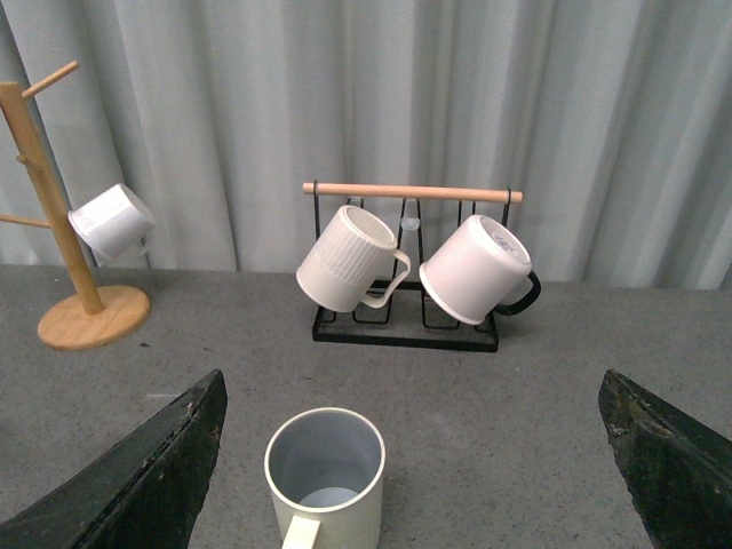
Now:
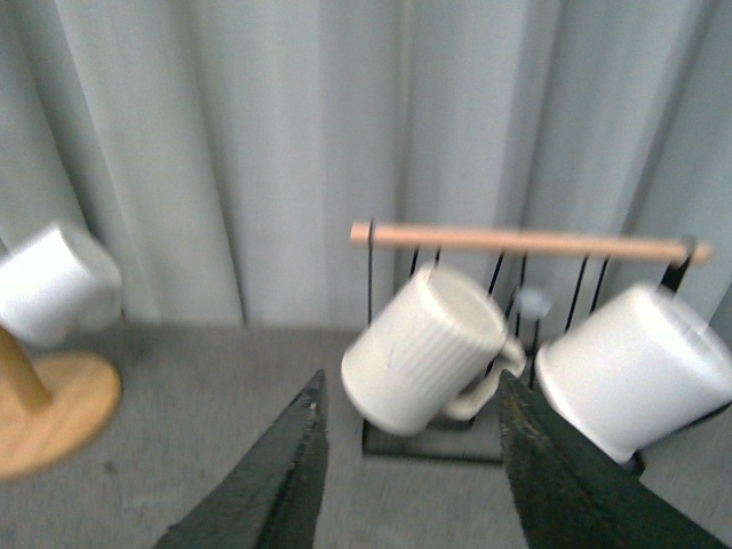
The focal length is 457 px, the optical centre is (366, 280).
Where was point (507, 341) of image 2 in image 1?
[398, 249]
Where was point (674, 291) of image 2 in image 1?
[507, 223]
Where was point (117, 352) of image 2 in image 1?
[145, 286]
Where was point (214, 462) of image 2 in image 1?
[214, 342]
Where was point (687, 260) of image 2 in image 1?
[509, 200]
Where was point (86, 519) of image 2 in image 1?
[131, 369]
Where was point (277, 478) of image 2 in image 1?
on the gripper
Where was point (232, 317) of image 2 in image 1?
[229, 264]
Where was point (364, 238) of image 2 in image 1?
[311, 189]
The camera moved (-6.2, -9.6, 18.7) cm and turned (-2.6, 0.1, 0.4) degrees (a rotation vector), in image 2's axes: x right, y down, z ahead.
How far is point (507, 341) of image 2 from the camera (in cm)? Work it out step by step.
Match in image 1: (398, 249)
Lens distortion: small
Without the rotation = (398, 249) rotated by (2.6, -0.1, -0.4) degrees = (397, 228)
Disparity in y = 228 − 341 = -113 px
Pixels from centre = 228 − 280 = -52 px
Depth = (focal length × move down − pixels from centre × move ahead) ÷ disparity = (457 × (-9.6) − (-52) × 18.7) ÷ (-113) = (-4387.2 − (-972.4)) ÷ (-113) = -3414.8 ÷ (-113) = 30.2 cm
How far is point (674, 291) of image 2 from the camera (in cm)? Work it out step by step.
Match in image 1: (507, 223)
Lens distortion: small
Without the rotation = (507, 223) rotated by (2.6, -0.1, -0.4) degrees = (507, 201)
Disparity in x = 507 − 674 = -167 px
Pixels from centre = 507 − 366 = 141 px
Depth = (focal length × move right − pixels from centre × move ahead) ÷ disparity = (457 × (-6.2) − 141 × 18.7) ÷ (-167) = (-2833.4 − 2636.7) ÷ (-167) = -5470.1 ÷ (-167) = 32.8 cm
